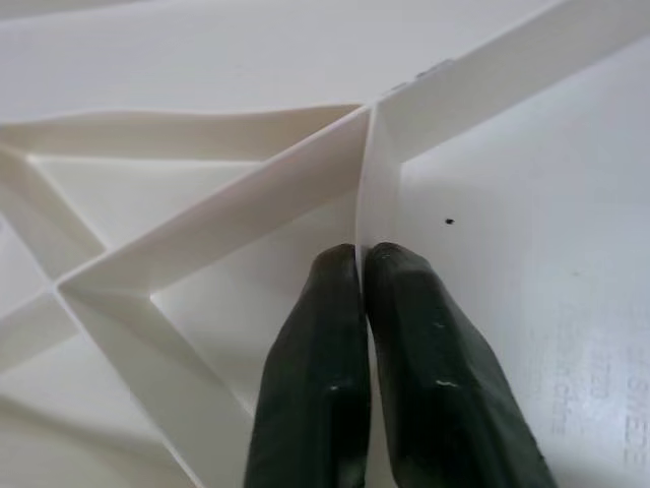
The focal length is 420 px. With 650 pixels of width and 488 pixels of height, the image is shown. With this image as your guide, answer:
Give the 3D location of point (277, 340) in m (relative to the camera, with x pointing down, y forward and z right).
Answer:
(0.017, 0.071, -0.009)

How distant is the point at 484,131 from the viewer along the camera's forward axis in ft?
0.370

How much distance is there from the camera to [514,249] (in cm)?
10.3

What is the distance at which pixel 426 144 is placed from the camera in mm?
113

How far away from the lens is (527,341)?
0.096m

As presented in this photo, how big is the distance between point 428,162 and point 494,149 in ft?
0.057

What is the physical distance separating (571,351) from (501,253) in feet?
0.088

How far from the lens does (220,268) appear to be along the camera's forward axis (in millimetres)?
134

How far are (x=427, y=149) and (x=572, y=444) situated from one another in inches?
3.09

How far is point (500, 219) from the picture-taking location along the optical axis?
10.5 centimetres

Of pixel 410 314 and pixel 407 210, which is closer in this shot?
pixel 410 314

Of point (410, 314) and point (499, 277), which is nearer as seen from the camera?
point (410, 314)

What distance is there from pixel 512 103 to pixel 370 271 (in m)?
0.064

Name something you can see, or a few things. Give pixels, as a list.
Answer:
- white plastic stiffening rib [368, 192]

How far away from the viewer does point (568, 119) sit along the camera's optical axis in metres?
0.106

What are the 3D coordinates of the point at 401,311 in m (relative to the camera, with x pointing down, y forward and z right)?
(0.011, 0.068, 0.012)

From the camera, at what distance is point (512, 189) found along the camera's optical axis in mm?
106
